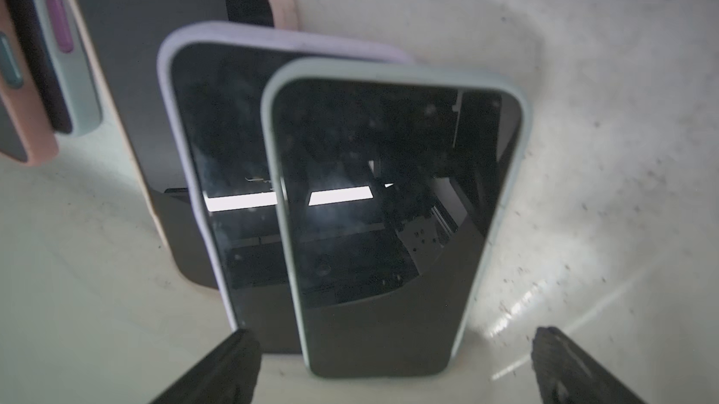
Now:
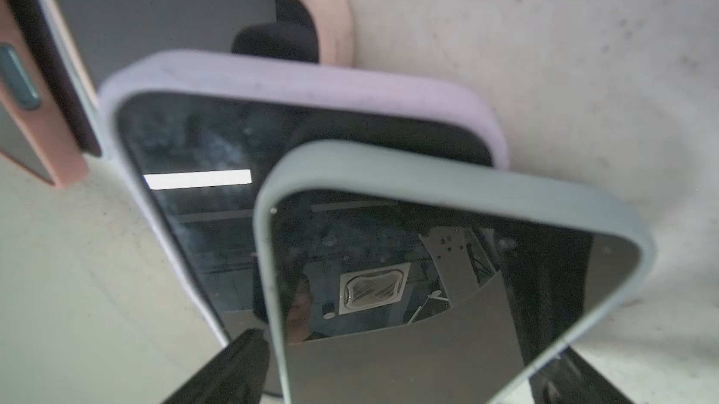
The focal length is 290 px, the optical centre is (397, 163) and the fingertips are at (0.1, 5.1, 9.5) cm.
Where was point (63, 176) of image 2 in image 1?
[37, 151]
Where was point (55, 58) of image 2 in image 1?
[41, 47]
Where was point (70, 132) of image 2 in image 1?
[45, 111]
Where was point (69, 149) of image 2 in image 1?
[43, 127]
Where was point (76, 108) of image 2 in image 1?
[53, 89]
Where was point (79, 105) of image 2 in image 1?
[57, 86]
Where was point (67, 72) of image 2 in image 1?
[50, 59]
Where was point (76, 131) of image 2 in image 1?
[50, 110]
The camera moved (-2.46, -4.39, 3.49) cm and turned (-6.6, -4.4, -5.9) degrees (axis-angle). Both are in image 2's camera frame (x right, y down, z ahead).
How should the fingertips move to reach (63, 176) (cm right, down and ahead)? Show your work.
Same point in image 1: (37, 151)
Lens distortion: small
Without the rotation = (37, 151) rotated by (6.6, 4.4, 5.9) degrees = (88, 86)
Parallax in y = 86 - 176 = -90 px
Pixels from centre = 86 - 163 = -77 px
Depth = (focal length * move down - pixels from centre * move ahead) / parallax = (290 * (-4.39) - (-77) * 3.49) / (-90) = (-1273.1 - (-268.73)) / (-90) = -1004.37 / (-90) = 11.2 cm
Right of the camera = (x - centre x) * depth / focal length = (63 - 397) * 11.2 / 290 = -12.9 cm
Down from the camera = (y - centre y) * depth / focal length = (176 - 163) * 11.2 / 290 = 0.5 cm
Offset = (right, down, depth) - fingertips = (-12.9, 0.5, 11.2) - (0.1, 5.1, 9.5) = (-13.0, -4.6, 1.7) cm
Between the fingers? no
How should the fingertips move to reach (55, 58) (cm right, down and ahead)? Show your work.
Same point in image 1: (41, 47)
Lens distortion: small
Without the rotation = (41, 47) rotated by (6.6, 4.4, 5.9) degrees = (88, -16)
Parallax in y = -16 - 58 = -74 px
Pixels from centre = -16 - 163 = -179 px
Depth = (focal length * move down - pixels from centre * move ahead) / parallax = (290 * (-4.39) - (-179) * 3.49) / (-74) = (-1273.1 - (-624.71)) / (-74) = -648.39 / (-74) = 8.8 cm
Right of the camera ~ -10.4 cm
Down from the camera ~ -3.0 cm
Offset = (right, down, depth) - fingertips = (-10.4, -3.0, 8.8) - (0.1, 5.1, 9.5) = (-10.5, -8.1, -0.7) cm
Between the fingers? no
